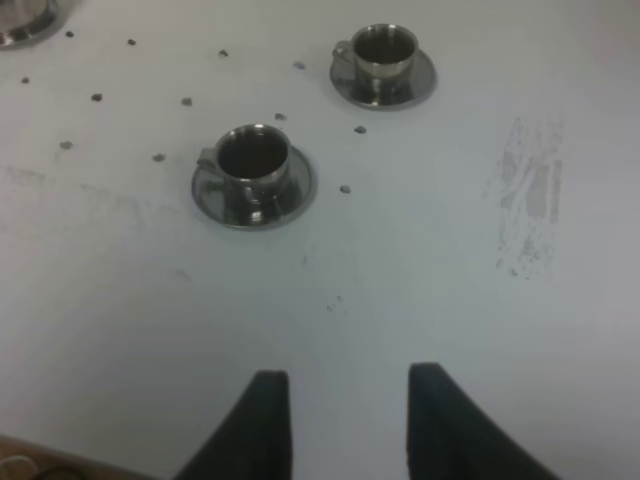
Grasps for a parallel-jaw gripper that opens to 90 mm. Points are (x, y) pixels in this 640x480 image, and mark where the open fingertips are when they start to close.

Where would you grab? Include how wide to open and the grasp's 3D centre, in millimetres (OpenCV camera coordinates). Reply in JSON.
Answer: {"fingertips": [[188, 181], [302, 197]], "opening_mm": 90, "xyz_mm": [-55, -42, 458]}

